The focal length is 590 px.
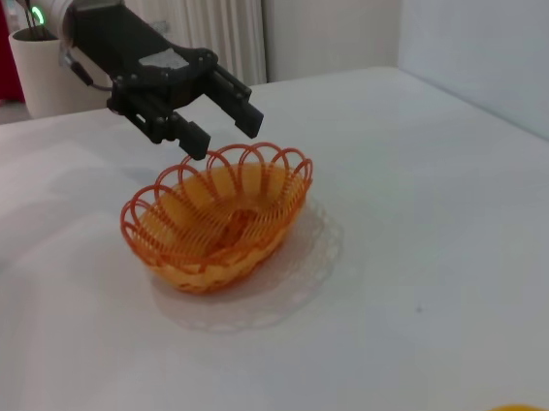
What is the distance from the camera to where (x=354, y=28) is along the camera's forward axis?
1190 mm

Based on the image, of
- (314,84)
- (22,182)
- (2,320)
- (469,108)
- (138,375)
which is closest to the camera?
(138,375)

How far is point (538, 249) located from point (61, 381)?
32.7 centimetres

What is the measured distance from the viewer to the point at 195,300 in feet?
1.28

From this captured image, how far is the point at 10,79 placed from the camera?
2.68 metres

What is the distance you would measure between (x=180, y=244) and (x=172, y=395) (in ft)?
0.44

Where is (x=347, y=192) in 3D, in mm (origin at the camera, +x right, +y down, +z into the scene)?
(64, -11, 513)

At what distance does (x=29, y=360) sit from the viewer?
1.147ft

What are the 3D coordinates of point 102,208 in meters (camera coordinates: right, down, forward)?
(-0.149, 0.003, 0.512)

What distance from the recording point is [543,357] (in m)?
0.33

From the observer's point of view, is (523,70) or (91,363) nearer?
(91,363)

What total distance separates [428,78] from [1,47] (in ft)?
7.77

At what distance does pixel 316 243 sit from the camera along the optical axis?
44.3 centimetres

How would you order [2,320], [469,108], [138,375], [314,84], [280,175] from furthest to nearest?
[314,84]
[469,108]
[280,175]
[2,320]
[138,375]

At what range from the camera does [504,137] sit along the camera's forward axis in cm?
60.0

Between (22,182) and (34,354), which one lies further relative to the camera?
(22,182)

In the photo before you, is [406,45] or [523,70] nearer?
[523,70]

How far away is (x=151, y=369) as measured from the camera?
0.34m

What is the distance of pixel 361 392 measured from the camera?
31.2 centimetres

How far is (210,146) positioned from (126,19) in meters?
0.20

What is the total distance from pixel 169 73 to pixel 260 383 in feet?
0.73

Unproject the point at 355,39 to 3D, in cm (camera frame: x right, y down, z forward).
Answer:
(16.4, -33.7, 119.5)

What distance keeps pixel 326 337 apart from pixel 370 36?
2.930 feet
